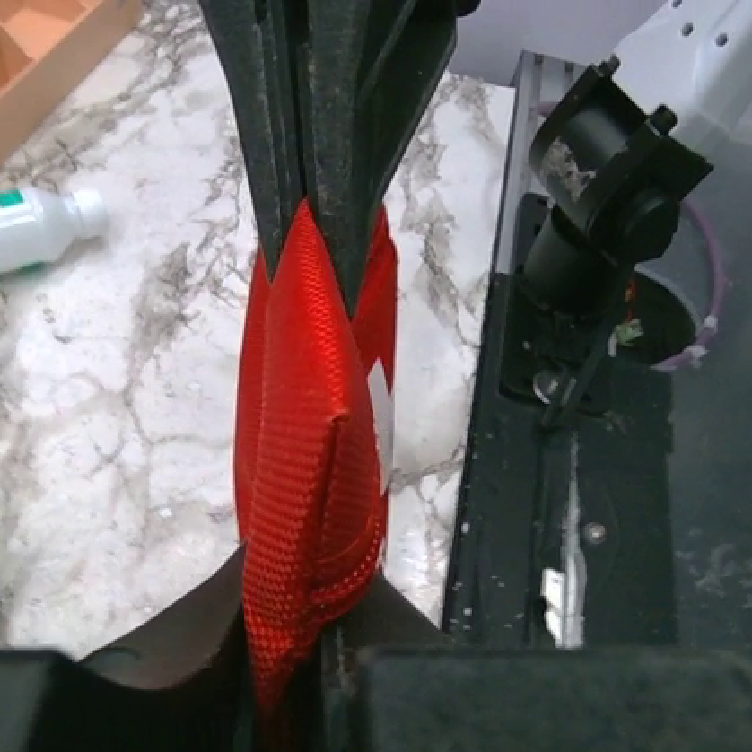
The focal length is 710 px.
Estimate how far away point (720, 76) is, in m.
0.33
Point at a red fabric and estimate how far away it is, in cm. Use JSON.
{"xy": [307, 471], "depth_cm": 7.9}
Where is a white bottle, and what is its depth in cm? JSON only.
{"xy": [9, 232], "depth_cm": 40.8}
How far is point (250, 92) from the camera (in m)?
0.12
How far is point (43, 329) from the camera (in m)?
0.42
